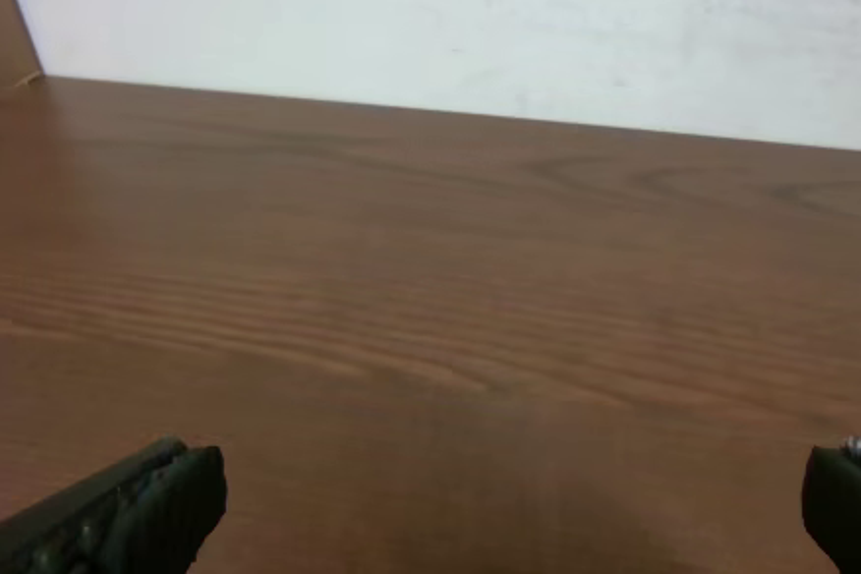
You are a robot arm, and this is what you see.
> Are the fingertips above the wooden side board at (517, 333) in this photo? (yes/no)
No
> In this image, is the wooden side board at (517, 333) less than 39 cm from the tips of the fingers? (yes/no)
Yes
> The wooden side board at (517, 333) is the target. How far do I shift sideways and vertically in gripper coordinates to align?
Left: 0.1 cm, then down: 13.0 cm
